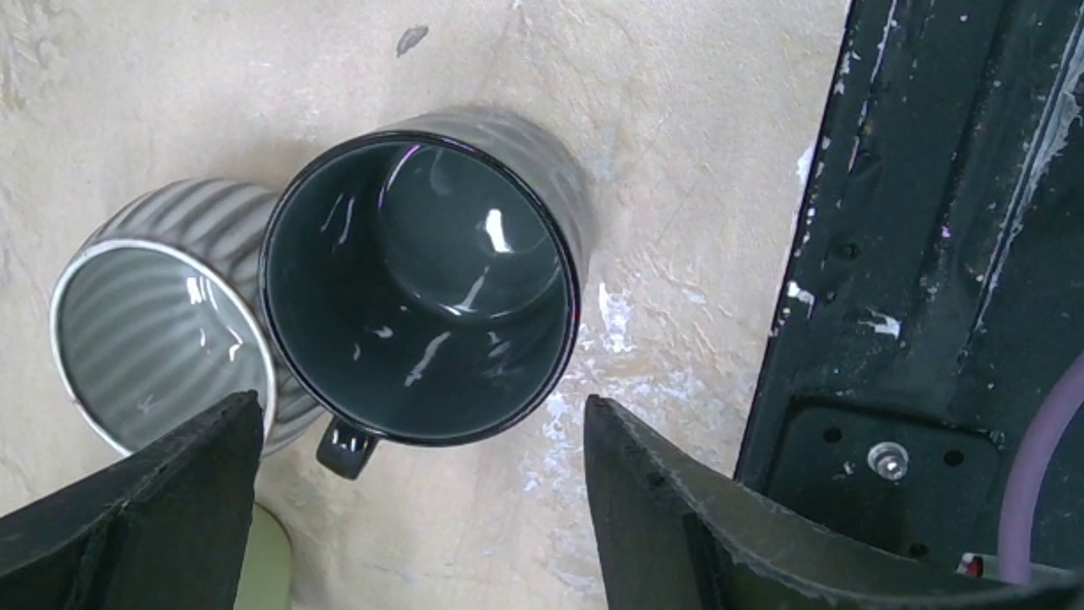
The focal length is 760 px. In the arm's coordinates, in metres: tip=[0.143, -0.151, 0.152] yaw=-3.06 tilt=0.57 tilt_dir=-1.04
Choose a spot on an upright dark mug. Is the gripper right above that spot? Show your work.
Upright dark mug: at (423, 287)
Spot straight below the gripper: (539, 233)
Gap right in the picture: about -0.043 m
Gap up in the picture: about -0.025 m
Picture right, in the arm's axes = (cos(yaw), sin(yaw)) = (cos(-3.06), sin(-3.06)) = (-0.997, -0.082)
Picture up, in the arm's axes = (-sin(yaw), cos(yaw)) = (0.082, -0.997)
Move = gap right * picture right + gap up * picture up = -0.043 * (-0.997, -0.082) + (-0.025) * (0.082, -0.997) = (0.041, 0.028) m
New position = tip + move = (0.143, -0.151) + (0.041, 0.028) = (0.184, -0.123) m
Length of the move = sqrt(0.041^2 + 0.028^2) = 0.050 m
Lined up (within 0.02 m)? 0.050 >= 0.02, so no
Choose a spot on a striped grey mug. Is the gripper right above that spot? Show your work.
Striped grey mug: at (161, 317)
Spot straight below the gripper: (539, 233)
Gap right in the picture: about -0.145 m
Gap up in the picture: about -0.040 m
Picture right, in the arm's axes = (cos(yaw), sin(yaw)) = (cos(-3.06), sin(-3.06)) = (-0.997, -0.082)
Picture up, in the arm's axes = (-sin(yaw), cos(yaw)) = (0.082, -0.997)
Move = gap right * picture right + gap up * picture up = -0.145 * (-0.997, -0.082) + (-0.040) * (0.082, -0.997) = (0.141, 0.052) m
New position = tip + move = (0.143, -0.151) + (0.141, 0.052) = (0.284, -0.099) m
Length of the move = sqrt(0.141^2 + 0.052^2) = 0.150 m
Lined up (within 0.02 m)? 0.150 >= 0.02, so no
